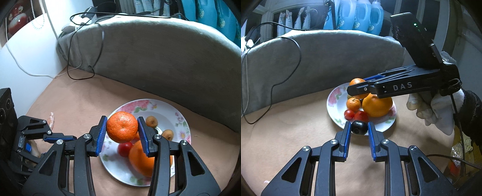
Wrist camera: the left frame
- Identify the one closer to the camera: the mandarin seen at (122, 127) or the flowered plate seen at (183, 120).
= mandarin
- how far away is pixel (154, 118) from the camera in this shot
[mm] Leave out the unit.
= 176
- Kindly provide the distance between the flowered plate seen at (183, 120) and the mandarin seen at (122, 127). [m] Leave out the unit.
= 0.133
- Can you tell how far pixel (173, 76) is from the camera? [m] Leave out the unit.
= 0.163
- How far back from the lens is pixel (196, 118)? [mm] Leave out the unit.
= 170
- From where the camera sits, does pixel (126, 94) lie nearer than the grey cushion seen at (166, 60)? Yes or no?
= No
